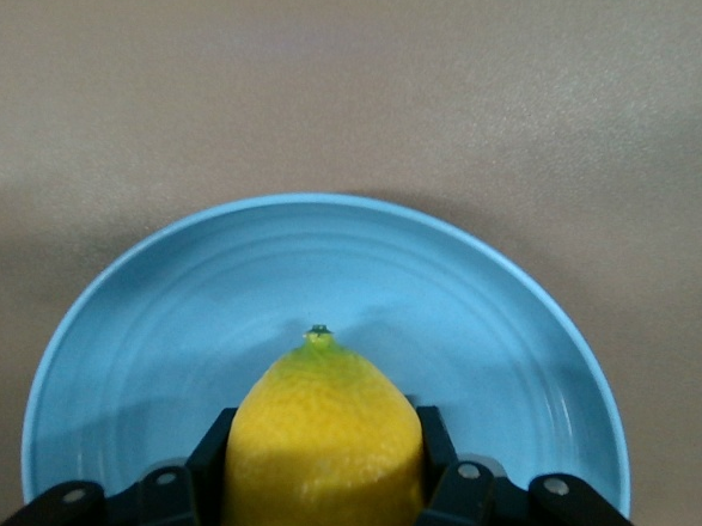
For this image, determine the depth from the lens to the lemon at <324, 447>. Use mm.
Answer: About 113 mm.
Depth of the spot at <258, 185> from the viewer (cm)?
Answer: About 16.4 cm.
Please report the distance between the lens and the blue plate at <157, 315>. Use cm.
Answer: About 16.1 cm.
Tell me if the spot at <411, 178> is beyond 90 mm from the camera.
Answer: Yes.
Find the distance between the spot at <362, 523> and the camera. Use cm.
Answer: About 10.9 cm.
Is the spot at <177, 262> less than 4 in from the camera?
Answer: No.
